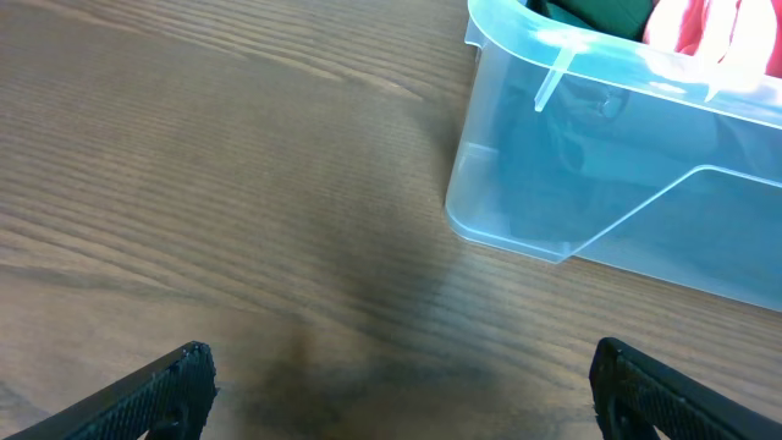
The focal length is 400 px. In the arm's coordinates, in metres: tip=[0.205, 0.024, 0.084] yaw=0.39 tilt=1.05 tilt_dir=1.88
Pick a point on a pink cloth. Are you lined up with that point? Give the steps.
Pink cloth: at (723, 31)
Going straight down, the gripper lands at: (361, 418)
Offset right in the picture ≈ 0.129 m
Offset up in the picture ≈ 0.125 m
Picture right, in the arm's axes = (cos(yaw), sin(yaw)) = (cos(0.39), sin(0.39)) = (0.925, 0.380)
Picture up, in the arm's axes = (-sin(yaw), cos(yaw)) = (-0.380, 0.925)
Move = offset right · picture right + offset up · picture up = 0.129 · (0.925, 0.380) + 0.125 · (-0.380, 0.925) = (0.072, 0.165) m
Goal = tip + move = (0.205, 0.024) + (0.072, 0.165) = (0.277, 0.189) m
Length of the move = √(0.072² + 0.165²) = 0.180 m
Lined up (within 0.02 m)? 0.180 ≥ 0.02, so no
